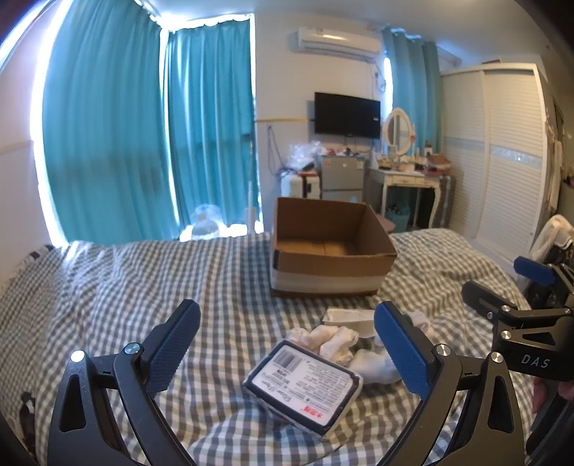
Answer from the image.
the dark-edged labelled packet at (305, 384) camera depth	8 in.
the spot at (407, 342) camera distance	3 in.
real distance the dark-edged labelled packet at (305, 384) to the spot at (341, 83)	93 in.
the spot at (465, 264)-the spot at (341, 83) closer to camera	The spot at (465, 264).
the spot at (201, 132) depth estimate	73 in.
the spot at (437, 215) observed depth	80 in.
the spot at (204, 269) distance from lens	18 in.
